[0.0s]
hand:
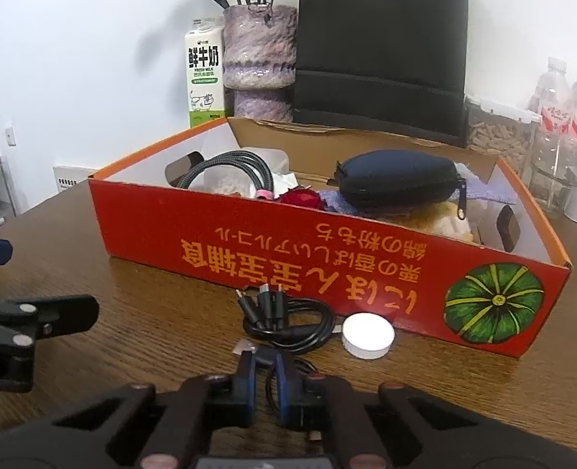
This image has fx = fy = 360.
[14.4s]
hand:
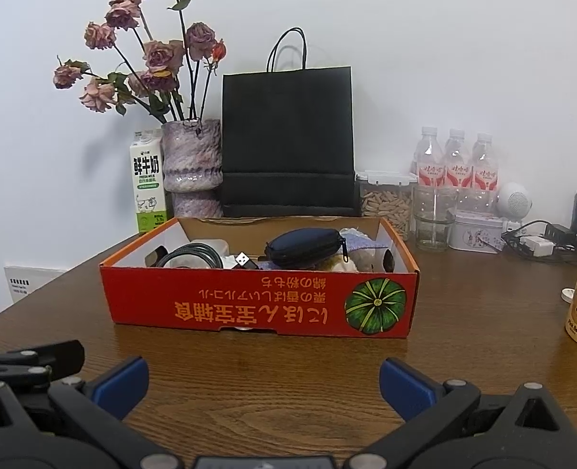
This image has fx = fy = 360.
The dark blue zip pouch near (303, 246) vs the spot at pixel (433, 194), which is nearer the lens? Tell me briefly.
It's the dark blue zip pouch near (303, 246).
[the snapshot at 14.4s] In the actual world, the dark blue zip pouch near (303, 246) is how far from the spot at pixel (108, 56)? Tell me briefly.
82.9 cm
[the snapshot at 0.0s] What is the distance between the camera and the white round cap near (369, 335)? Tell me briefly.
Depth: 19.2 cm.
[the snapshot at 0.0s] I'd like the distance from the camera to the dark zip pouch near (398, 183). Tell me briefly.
I'd say 18.3 cm.
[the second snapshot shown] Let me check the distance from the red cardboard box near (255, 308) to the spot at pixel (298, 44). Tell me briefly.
Looks like 61.6 cm.
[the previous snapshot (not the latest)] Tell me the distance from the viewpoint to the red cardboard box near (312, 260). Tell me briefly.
The red cardboard box near (312, 260) sits about 20.3 cm away.
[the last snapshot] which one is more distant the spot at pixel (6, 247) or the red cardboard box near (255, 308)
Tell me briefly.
It would be the spot at pixel (6, 247).
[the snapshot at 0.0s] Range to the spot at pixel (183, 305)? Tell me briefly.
That's 22.5 cm.
